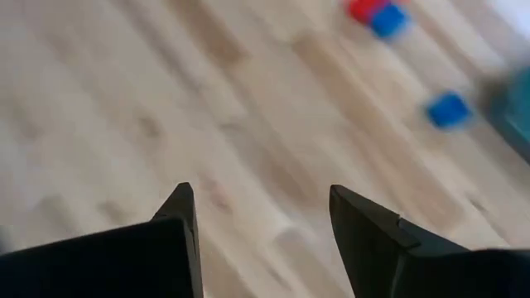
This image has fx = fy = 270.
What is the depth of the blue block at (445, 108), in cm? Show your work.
True size ≈ 3.6 cm
Endpoints: (437, 97), (457, 124)
Size in pixels = √((457 - 437)² + (124 - 97)²) = 34 px
Distance = focal length × true size / size in pixels = 270 × 3.6 / 34 = 28.6 cm
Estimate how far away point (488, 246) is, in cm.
29.7
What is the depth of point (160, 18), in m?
0.346
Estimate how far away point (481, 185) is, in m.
0.302
